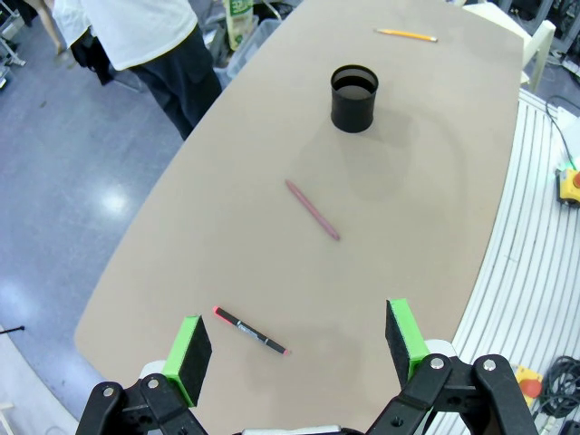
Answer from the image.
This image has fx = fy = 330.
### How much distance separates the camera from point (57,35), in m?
2.234 m

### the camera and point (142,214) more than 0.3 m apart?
yes

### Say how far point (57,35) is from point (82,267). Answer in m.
2.412 m

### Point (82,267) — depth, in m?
1.652 m

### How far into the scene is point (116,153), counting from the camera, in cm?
186.7 cm

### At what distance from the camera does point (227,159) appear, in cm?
61.5 cm

